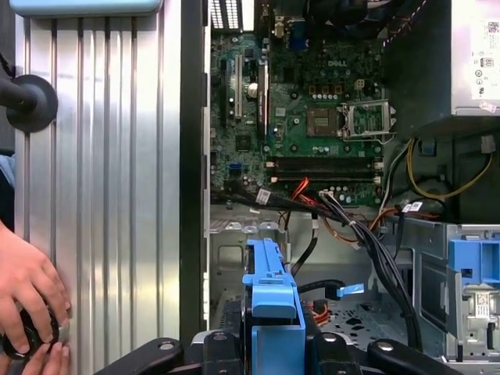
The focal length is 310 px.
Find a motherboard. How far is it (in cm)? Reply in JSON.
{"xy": [301, 111], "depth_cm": 43.7}
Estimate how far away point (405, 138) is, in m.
0.43
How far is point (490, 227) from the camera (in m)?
0.29
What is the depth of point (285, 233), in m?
0.31
